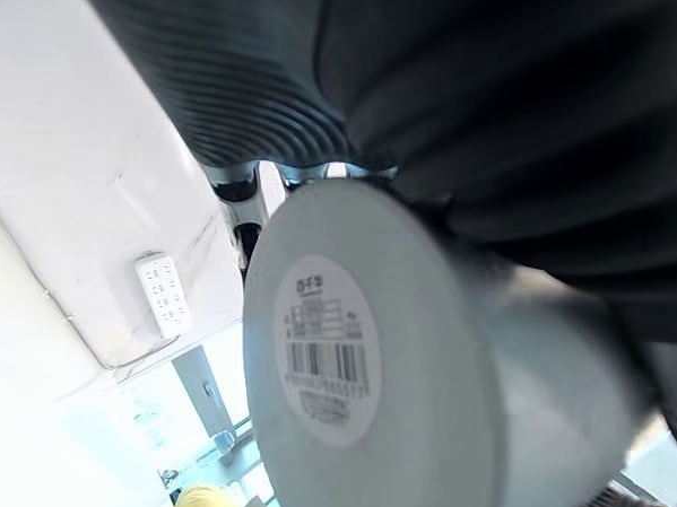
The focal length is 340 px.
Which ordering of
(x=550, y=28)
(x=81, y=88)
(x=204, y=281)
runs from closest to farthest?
(x=550, y=28), (x=81, y=88), (x=204, y=281)

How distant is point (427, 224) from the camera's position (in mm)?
61

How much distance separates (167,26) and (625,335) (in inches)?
3.95

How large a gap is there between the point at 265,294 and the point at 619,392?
0.080 meters

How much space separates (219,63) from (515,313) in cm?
7.2

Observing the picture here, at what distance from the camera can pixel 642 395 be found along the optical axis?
63mm

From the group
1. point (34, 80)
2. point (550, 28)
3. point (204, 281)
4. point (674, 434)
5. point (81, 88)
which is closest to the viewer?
point (550, 28)

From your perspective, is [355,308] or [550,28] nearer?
[550,28]

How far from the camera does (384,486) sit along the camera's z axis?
64 mm

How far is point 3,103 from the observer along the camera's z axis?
46.9 cm

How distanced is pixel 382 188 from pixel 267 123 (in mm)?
35

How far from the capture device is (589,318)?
6.4 centimetres

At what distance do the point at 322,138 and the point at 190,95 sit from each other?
30mm

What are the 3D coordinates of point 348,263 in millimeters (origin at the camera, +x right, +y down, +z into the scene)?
(2, 2, 72)

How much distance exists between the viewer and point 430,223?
6.1cm

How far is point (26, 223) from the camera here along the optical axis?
1.839ft

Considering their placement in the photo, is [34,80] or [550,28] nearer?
[550,28]

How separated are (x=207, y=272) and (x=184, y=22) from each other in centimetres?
85.9

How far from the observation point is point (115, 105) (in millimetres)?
553

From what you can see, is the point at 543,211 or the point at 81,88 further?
the point at 81,88

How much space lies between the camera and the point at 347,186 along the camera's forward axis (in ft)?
0.233

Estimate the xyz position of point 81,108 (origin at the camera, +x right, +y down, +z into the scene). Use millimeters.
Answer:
(-384, -216, 530)

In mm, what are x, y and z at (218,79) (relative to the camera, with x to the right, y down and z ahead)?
(-24, -35, 71)
